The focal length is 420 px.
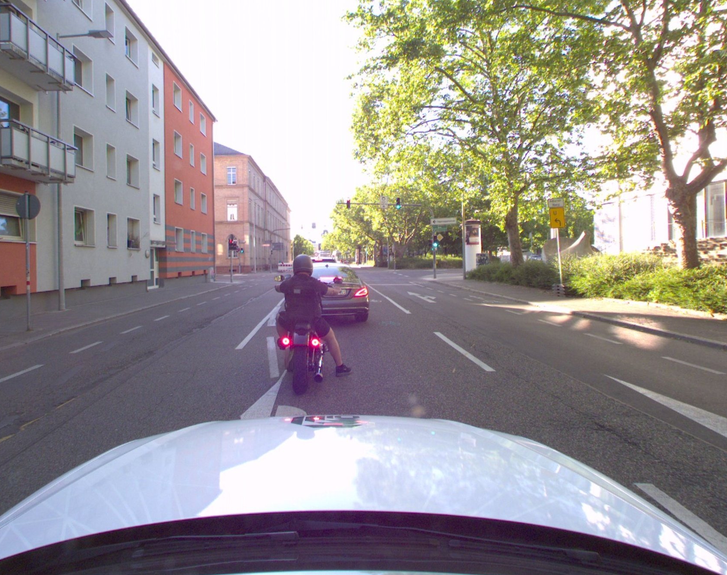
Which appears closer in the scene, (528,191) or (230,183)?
(528,191)

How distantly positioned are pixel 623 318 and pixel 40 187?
53.0 feet

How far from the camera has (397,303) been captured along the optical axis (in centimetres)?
1445

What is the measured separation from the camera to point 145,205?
18522 millimetres

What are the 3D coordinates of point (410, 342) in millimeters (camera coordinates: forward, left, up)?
(7712, -781, -949)

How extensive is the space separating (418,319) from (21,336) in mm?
9060

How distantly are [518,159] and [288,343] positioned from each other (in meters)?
16.3

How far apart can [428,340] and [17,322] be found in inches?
409

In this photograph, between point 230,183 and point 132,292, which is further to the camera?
point 230,183

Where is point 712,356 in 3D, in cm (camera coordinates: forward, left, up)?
(720, -532, -101)

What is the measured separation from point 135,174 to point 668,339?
64.1 feet

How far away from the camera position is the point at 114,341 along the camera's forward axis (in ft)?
26.7

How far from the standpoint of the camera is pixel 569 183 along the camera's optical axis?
21304mm

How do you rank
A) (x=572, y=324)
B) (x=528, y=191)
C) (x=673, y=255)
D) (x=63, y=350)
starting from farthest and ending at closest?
(x=528, y=191) → (x=673, y=255) → (x=572, y=324) → (x=63, y=350)

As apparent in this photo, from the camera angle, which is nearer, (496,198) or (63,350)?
(63,350)

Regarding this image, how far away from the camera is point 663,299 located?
12.0m

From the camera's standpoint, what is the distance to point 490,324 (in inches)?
392

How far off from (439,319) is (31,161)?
10969 millimetres

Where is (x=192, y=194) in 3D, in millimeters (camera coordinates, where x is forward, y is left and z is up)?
(25740, 11203, 5977)

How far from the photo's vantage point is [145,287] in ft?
62.6

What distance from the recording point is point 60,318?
10.9 metres

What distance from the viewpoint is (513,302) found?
1512cm

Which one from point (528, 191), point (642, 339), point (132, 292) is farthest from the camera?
point (528, 191)
